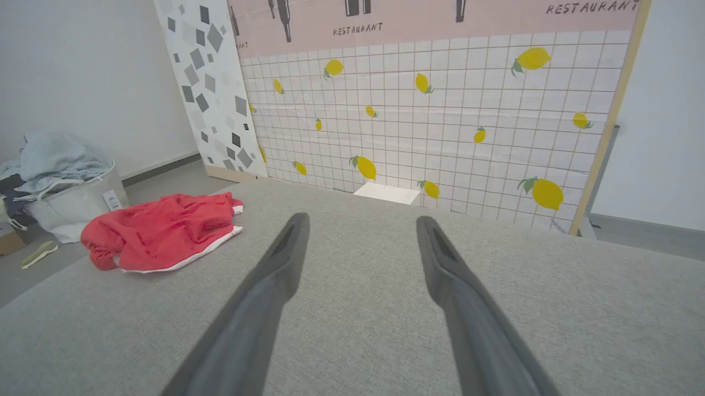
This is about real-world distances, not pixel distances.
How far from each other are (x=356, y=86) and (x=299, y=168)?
1.583ft

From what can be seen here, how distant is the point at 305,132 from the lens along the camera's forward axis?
1.138 metres

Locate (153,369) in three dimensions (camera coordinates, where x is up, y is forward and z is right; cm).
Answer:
(-15.0, 22.9, -17.3)

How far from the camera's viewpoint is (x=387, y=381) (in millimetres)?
202

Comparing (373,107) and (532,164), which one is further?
(373,107)

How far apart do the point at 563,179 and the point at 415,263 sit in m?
0.665

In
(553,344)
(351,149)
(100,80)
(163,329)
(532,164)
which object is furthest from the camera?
(100,80)

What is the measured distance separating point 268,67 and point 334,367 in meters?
1.136

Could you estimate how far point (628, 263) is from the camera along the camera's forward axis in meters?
0.294

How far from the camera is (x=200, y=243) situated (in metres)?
0.377

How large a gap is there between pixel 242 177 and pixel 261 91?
544mm

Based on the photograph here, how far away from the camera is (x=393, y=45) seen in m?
0.813

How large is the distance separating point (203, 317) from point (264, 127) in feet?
3.622

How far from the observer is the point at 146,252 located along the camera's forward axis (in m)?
0.334

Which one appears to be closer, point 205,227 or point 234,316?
point 234,316

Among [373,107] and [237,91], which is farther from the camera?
[237,91]

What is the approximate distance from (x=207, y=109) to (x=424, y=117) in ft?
3.730

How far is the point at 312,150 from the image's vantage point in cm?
116.2

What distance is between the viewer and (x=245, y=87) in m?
1.191

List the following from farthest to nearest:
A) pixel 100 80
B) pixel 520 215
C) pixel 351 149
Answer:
pixel 100 80, pixel 351 149, pixel 520 215

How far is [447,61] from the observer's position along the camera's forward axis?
75.7 centimetres

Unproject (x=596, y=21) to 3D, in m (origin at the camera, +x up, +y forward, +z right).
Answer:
(0.392, 0.571, 0.542)

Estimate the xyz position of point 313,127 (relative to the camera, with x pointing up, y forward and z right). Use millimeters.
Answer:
(287, 1102, -157)
